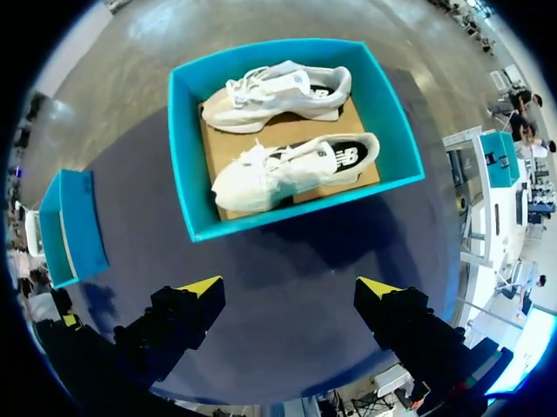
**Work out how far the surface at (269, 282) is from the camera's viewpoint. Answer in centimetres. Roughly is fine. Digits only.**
36

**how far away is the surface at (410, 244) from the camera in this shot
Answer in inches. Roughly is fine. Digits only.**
16

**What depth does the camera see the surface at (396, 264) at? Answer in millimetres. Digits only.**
396

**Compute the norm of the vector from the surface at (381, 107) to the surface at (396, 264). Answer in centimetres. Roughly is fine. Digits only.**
37

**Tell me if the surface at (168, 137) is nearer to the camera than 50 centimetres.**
Yep

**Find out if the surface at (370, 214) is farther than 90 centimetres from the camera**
Nope

